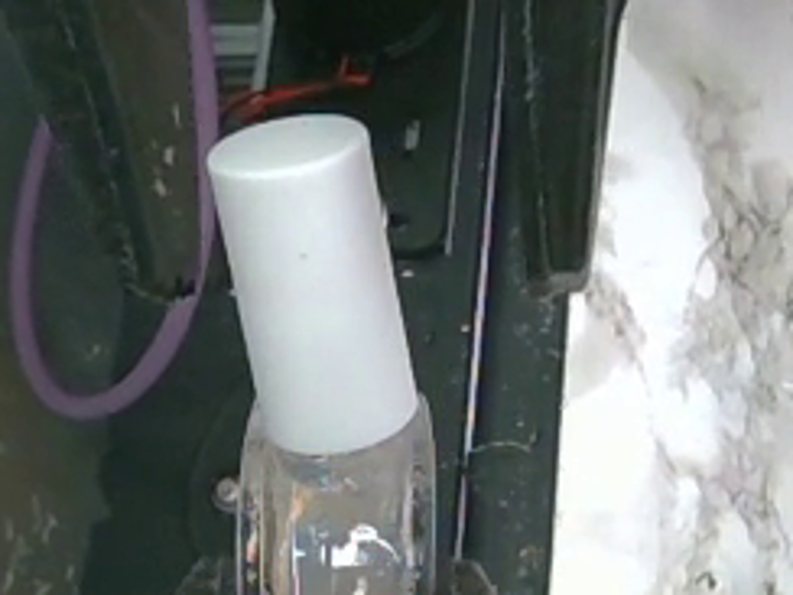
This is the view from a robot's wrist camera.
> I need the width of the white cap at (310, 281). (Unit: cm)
1.5
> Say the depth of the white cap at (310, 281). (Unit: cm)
11.8
